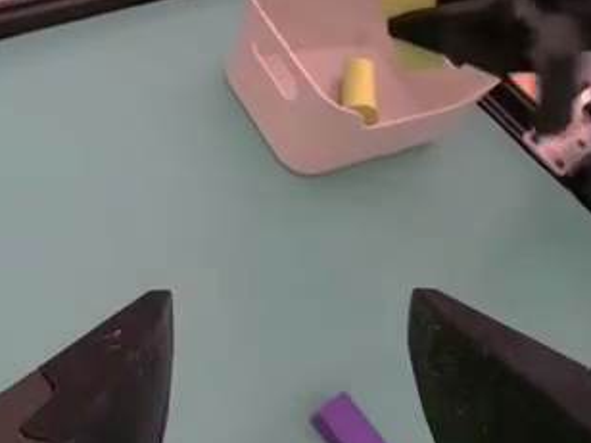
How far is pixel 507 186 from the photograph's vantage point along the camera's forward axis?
575 millimetres

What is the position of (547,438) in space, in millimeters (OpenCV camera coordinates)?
(27, 24, 70)

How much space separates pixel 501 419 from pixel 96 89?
1.381ft

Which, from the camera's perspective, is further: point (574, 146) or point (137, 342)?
point (574, 146)

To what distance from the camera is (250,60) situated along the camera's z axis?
46.5 cm

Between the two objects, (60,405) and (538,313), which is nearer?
(60,405)

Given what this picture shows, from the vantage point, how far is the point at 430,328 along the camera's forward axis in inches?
3.90

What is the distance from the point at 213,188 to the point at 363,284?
126mm

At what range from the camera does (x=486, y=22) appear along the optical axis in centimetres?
36.9

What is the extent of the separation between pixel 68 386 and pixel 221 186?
14.85 inches

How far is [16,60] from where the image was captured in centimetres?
42.7

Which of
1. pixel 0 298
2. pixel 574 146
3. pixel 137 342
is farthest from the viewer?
pixel 574 146

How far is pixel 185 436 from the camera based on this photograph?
13.13 inches

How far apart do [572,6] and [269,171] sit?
0.728ft

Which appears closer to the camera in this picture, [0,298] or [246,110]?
[0,298]

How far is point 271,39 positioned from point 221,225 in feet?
0.444

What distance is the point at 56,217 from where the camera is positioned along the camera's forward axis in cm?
37.3

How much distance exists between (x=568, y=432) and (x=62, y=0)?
48.6 centimetres

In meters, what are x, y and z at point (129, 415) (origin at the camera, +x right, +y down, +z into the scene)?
(-0.021, 0.024, 0.075)

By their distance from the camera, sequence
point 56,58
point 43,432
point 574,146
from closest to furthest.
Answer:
point 43,432
point 56,58
point 574,146

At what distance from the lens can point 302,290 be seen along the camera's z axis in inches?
16.54

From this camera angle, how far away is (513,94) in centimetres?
64.0

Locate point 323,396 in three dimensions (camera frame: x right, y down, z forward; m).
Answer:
(0.016, 0.107, 0.383)
